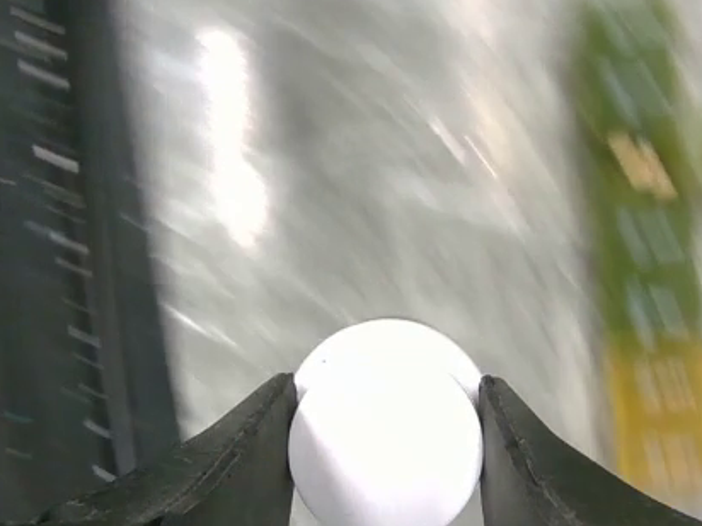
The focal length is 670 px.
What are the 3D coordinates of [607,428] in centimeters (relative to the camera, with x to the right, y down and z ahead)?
(11.1, 7.2, 27.9)

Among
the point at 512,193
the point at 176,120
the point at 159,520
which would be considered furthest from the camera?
the point at 176,120

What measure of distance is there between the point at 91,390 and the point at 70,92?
135 millimetres

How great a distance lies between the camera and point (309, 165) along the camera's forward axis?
0.996 ft

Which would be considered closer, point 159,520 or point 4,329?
point 159,520

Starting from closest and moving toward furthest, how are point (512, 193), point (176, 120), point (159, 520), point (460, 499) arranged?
point (159, 520)
point (460, 499)
point (512, 193)
point (176, 120)

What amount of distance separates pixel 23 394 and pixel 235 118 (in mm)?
155

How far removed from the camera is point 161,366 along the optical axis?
30.4 centimetres

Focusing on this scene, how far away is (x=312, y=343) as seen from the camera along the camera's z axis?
0.30 m

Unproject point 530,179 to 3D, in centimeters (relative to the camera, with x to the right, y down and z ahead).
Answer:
(7.9, -3.7, 29.2)

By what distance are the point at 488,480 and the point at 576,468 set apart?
0.03 metres

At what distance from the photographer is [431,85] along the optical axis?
30.0 cm

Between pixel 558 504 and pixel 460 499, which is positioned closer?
pixel 558 504

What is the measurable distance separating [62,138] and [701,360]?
0.29 metres

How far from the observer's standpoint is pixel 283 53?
0.31 meters

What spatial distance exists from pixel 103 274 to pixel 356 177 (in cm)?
12.2

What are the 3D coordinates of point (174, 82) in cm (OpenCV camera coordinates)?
(-7.8, -8.1, 31.4)

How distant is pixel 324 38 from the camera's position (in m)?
0.31

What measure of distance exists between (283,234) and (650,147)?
15.9 centimetres

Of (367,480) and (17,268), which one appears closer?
(367,480)

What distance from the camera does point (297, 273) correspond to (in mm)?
300

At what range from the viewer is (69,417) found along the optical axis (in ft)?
1.00

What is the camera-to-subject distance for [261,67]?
1.016 feet
